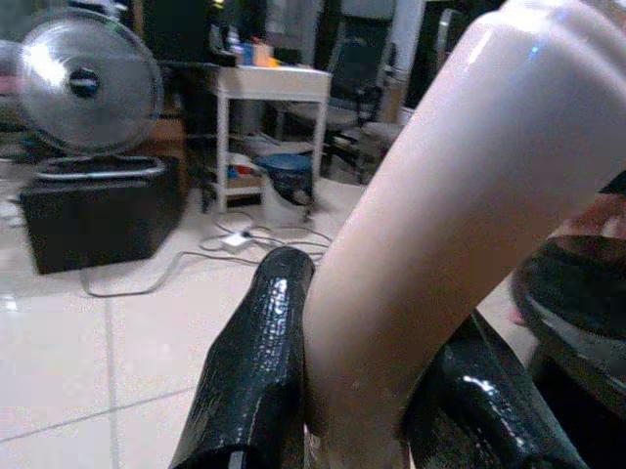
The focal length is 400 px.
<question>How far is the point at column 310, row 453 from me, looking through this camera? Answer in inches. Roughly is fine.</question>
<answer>That's 3 in.</answer>
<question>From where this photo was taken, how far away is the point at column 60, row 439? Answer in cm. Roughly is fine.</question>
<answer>I'd estimate 79 cm.</answer>
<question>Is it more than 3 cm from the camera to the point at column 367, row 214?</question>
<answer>Yes.</answer>
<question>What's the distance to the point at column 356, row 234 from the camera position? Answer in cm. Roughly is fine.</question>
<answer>Roughly 6 cm from the viewpoint.</answer>
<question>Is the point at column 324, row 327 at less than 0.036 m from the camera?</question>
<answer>No.</answer>
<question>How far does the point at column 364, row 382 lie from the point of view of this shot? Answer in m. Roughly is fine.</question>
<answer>Estimated at 0.06 m.</answer>
